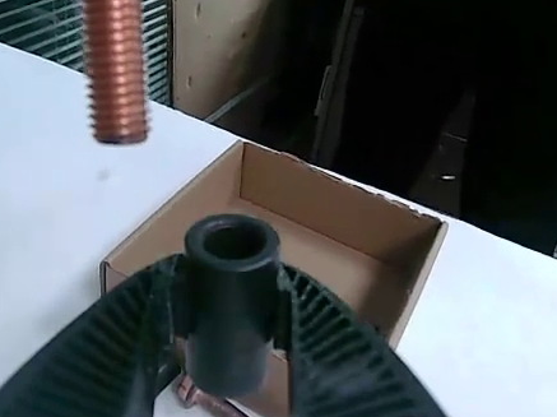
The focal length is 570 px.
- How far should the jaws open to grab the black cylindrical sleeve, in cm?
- Roughly 2.0cm.
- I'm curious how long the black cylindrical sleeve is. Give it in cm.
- Roughly 4.4cm.
